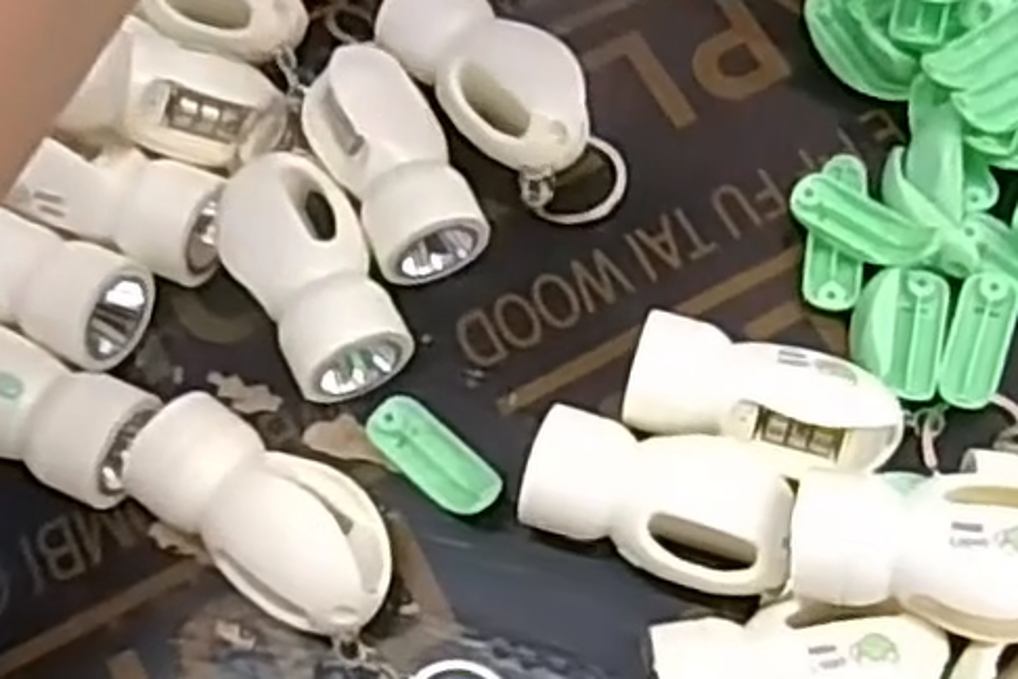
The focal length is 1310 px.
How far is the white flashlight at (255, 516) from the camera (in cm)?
31.2
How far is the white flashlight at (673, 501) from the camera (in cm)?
31.4
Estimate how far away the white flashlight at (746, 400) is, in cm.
32.3
